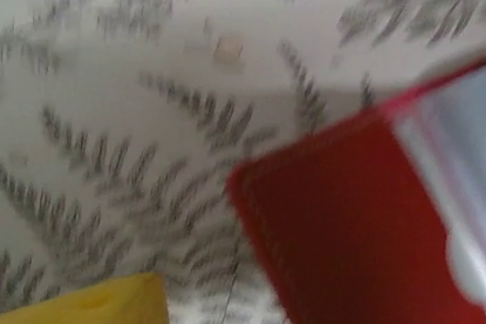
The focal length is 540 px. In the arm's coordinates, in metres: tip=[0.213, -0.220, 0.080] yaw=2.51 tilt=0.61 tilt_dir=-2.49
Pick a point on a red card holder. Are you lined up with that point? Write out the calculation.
Red card holder: pixel (348, 278)
Spot straight below the gripper: (290, 246)
Offset right in the picture ≈ 0.017 m
Offset up in the picture ≈ -0.010 m
Picture right, in the arm's axes = (cos(yaw), sin(yaw)) = (cos(2.51), sin(2.51)) = (-0.807, 0.590)
Picture up, in the arm's axes = (-sin(yaw), cos(yaw)) = (-0.590, -0.807)
Move = offset right · picture right + offset up · picture up = 0.017 · (-0.807, 0.590) + (-0.010) · (-0.590, -0.807) = (-0.008, 0.018) m
New position = tip + move = (0.213, -0.220) + (-0.008, 0.018) = (0.205, -0.202) m
Distance to move = √((-0.008)² + 0.018²) = 0.01970 m
Lined up (within 0.02 m)? 0.01970 < 0.02, so yes
